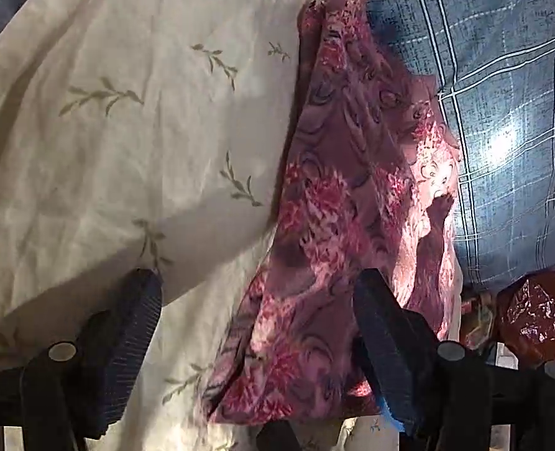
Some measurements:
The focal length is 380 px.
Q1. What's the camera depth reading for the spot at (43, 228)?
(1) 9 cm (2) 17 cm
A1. (1)

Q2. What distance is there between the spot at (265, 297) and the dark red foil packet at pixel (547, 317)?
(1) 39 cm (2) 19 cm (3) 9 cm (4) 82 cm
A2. (4)

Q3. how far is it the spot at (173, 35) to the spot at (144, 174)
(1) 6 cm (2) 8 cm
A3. (1)

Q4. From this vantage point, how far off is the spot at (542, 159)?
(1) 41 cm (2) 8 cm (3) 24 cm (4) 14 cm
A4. (1)

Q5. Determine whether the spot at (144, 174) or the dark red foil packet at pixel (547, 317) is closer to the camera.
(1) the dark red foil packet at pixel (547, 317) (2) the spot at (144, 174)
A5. (2)

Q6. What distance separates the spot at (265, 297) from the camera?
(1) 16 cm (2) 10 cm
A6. (1)

